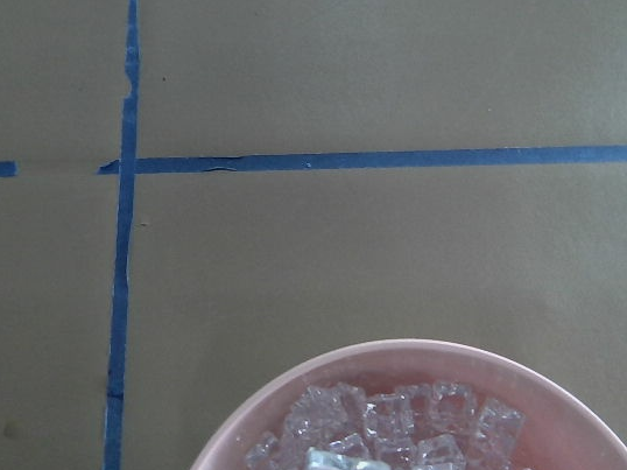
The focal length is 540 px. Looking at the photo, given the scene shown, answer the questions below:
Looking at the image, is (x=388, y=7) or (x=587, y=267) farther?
(x=388, y=7)

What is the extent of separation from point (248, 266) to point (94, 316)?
9.8 cm

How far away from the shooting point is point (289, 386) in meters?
0.23

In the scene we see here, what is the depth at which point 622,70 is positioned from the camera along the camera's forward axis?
34.6 cm

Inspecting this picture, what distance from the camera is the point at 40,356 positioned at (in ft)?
1.04

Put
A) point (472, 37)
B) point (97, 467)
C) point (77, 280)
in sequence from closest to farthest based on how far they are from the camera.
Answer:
point (97, 467), point (77, 280), point (472, 37)

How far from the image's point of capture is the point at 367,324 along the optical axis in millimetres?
320

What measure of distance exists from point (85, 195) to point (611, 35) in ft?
1.15

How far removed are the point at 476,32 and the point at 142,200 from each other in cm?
23.9

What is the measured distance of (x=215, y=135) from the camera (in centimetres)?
34.2

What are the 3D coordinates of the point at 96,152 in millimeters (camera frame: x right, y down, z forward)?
(-139, -53, 341)

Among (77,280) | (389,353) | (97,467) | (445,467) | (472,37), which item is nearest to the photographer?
(389,353)

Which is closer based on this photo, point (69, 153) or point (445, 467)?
point (445, 467)

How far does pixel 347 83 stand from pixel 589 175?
0.16 m

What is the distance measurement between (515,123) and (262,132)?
0.16 m

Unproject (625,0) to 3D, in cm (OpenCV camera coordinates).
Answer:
(20.1, -15.1, 35.5)

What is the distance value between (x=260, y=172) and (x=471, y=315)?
6.06 inches

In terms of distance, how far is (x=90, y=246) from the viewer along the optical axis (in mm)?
330

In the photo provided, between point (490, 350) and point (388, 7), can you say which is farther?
point (388, 7)

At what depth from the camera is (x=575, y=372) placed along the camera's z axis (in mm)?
313

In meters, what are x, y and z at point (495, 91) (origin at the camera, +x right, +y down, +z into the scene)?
(0.115, -0.090, 0.345)

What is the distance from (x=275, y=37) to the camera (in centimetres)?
35.3

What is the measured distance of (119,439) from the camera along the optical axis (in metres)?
0.31
